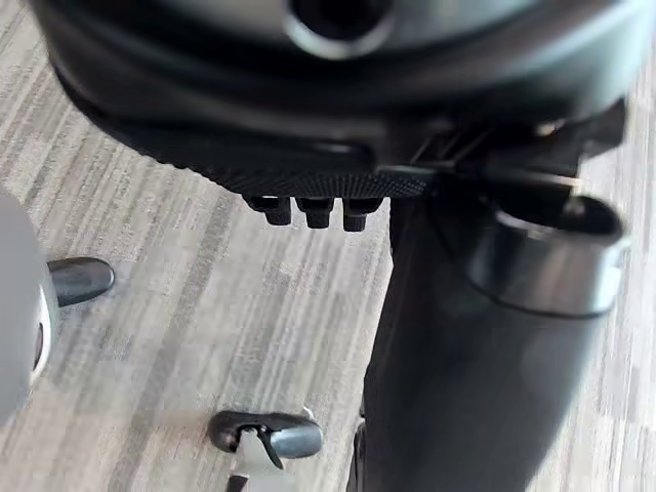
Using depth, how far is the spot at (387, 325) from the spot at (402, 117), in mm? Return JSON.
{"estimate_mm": 44}
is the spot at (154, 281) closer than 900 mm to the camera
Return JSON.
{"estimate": true}
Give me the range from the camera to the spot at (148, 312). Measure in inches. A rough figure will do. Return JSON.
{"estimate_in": 20}
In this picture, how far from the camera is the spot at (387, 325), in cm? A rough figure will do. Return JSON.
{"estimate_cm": 7}
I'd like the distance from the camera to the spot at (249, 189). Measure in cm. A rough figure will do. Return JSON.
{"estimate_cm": 7}
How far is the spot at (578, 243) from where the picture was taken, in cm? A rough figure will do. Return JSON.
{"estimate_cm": 5}
